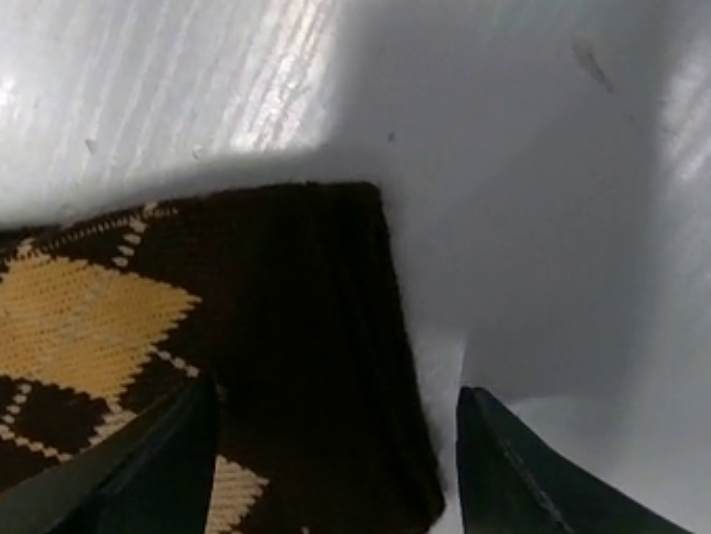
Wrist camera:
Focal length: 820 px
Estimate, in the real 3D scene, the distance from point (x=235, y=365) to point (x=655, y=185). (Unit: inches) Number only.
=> 3
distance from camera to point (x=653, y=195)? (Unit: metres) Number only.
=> 0.13
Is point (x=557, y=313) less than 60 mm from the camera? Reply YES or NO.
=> NO
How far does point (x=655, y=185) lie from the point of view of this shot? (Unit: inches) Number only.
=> 5
